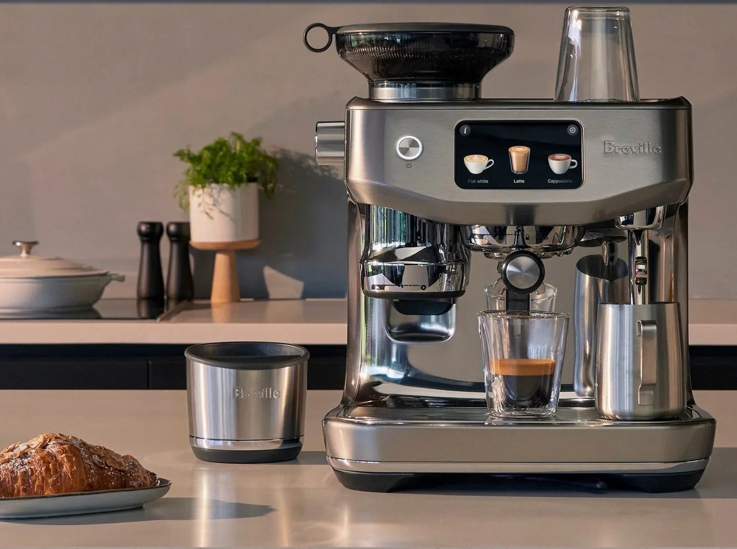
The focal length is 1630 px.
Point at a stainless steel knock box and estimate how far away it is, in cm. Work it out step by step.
Pixel: (246, 401)
Opposite edges: (242, 463), (251, 342)
Size in pixels = sqrt((251 - 242)^2 + (463 - 342)^2) = 121 px
Actual size ≈ 11.0 cm
Distance = focal length * actual size / size in pixels = 1630 * 11.0 / 121 = 148.2 cm
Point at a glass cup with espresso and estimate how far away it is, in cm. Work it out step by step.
Pixel: (522, 361)
Opposite edges: (522, 417), (523, 311)
Size in pixels = sqrt((523 - 522)^2 + (417 - 311)^2) = 106 px
Actual size ≈ 9.2 cm
Distance = focal length * actual size / size in pixels = 1630 * 9.2 / 106 = 141.5 cm
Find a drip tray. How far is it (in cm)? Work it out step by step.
Pixel: (509, 440)
Opposite edges: (326, 437), (713, 443)
Size in pixels = sqrt((713 - 326)^2 + (443 - 437)^2) = 387 px
Actual size ≈ 33.1 cm
Distance = focal length * actual size / size in pixels = 1630 * 33.1 / 387 = 139.4 cm
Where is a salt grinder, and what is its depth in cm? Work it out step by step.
Pixel: (150, 262)
Opposite edges: (150, 221), (150, 299)
Size in pixels = 299 - 221 = 78 px
Actual size ≈ 14.6 cm
Distance = focal length * actual size / size in pixels = 1630 * 14.6 / 78 = 305.1 cm
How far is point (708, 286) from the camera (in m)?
3.142
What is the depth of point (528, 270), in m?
1.449
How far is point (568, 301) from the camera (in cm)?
152.9
